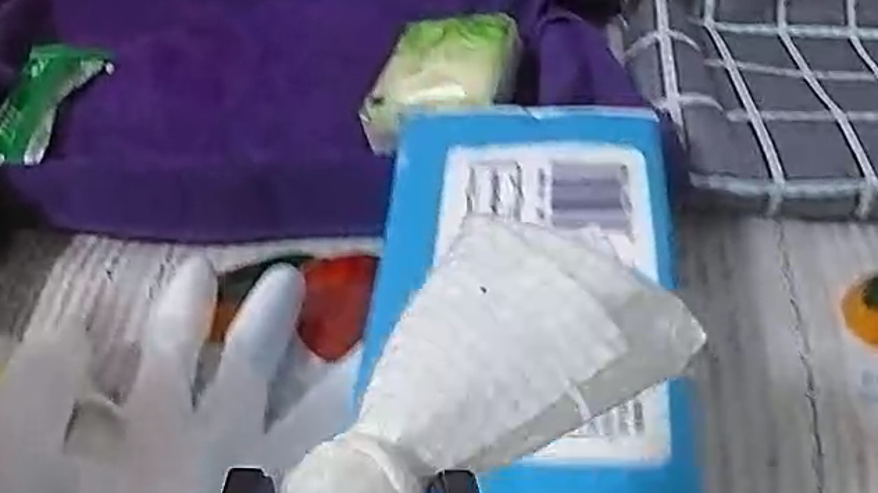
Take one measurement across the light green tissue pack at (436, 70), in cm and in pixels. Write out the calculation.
Physical size ≈ 7.6 cm
Endpoints: (361, 106), (517, 33)
Size in pixels = √((517 - 361)² + (106 - 33)²) = 172 px
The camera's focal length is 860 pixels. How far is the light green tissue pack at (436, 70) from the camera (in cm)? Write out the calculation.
Distance = focal length · physical size / size in pixels = 860 · 7.6 / 172 = 38.0 cm
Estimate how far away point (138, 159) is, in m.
0.34
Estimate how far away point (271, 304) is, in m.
0.30
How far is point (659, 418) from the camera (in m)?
0.20
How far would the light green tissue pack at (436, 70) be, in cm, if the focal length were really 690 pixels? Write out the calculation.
Distance = focal length · physical size / size in pixels = 690 · 7.6 / 172 = 30.5 cm
